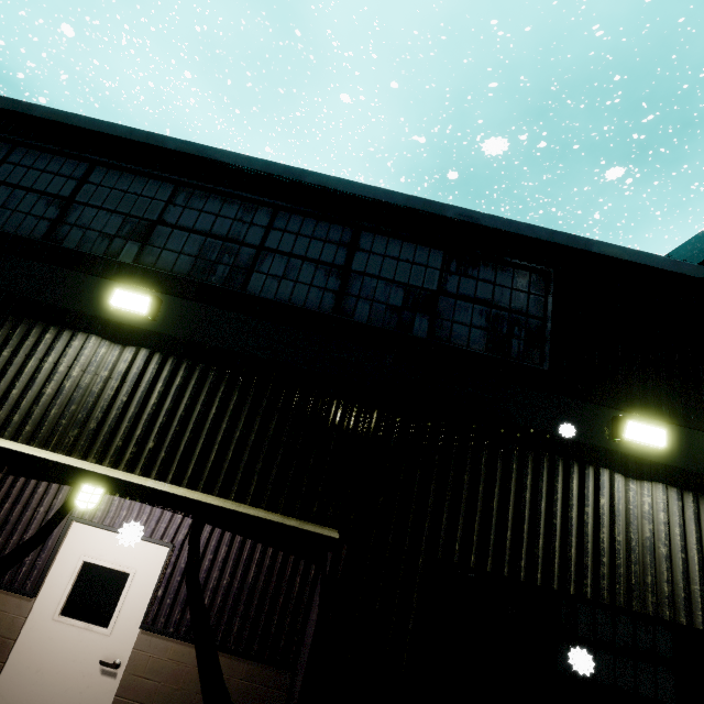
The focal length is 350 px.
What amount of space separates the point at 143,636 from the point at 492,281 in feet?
22.0

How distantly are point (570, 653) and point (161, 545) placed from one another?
201 inches

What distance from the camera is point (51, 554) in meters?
4.93

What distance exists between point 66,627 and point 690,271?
31.4 ft

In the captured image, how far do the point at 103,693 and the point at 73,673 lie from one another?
485 millimetres

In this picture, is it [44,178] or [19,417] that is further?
[44,178]

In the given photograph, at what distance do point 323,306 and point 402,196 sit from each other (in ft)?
6.14

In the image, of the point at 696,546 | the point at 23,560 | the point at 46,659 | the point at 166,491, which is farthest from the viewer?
the point at 23,560

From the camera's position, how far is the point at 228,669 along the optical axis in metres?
4.66

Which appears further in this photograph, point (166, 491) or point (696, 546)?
point (696, 546)

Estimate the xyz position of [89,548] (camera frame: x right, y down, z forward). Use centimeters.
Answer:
(-376, 282, 505)

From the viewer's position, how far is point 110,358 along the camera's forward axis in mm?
3945

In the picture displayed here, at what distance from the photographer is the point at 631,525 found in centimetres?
367

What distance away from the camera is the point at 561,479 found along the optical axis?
12.4 ft

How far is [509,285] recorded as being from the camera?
4.75 m

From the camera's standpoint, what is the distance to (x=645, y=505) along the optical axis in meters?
3.75

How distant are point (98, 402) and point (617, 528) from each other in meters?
5.63

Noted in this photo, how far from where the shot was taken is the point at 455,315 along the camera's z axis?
4547 mm

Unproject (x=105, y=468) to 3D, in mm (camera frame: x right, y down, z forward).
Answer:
(-2438, 1146, 3475)

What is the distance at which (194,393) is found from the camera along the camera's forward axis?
12.7ft

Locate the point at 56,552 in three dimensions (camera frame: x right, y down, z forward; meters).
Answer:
(-4.18, 2.84, 4.98)

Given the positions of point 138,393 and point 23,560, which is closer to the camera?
point 138,393

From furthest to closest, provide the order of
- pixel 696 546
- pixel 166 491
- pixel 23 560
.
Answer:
pixel 23 560 > pixel 696 546 > pixel 166 491
